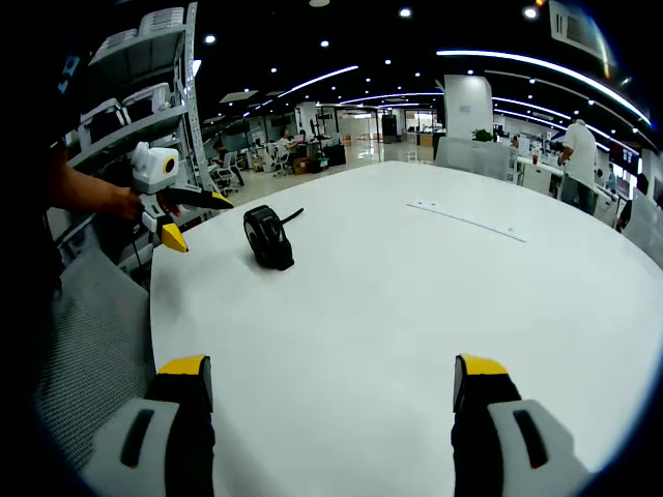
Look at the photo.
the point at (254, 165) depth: 533.0 centimeters
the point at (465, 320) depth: 20.5 centimeters
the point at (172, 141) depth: 143.3 centimeters
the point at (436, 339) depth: 19.4 centimeters
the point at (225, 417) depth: 13.7 centimeters
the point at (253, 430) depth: 13.0 centimeters
